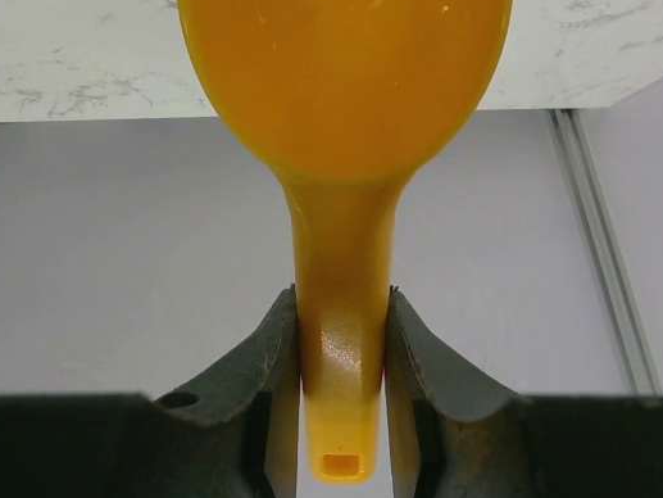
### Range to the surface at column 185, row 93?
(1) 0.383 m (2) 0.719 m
(1)

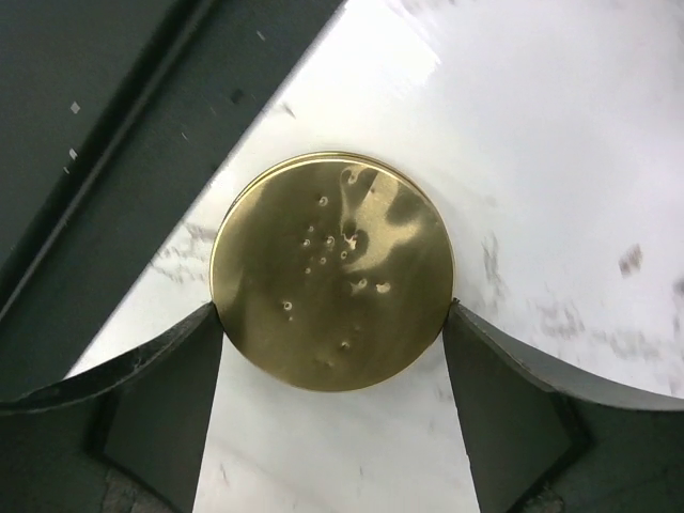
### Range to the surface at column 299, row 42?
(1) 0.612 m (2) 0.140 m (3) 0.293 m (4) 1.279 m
(2)

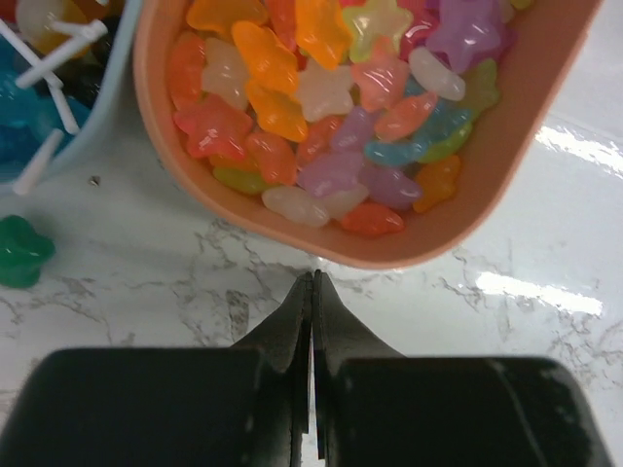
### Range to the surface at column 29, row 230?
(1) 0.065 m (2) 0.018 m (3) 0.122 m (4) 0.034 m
(3)

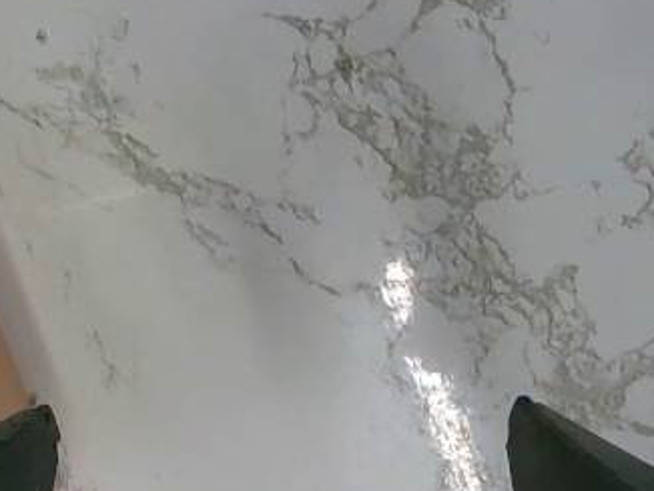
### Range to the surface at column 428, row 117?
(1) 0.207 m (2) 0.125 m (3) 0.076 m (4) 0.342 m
(1)

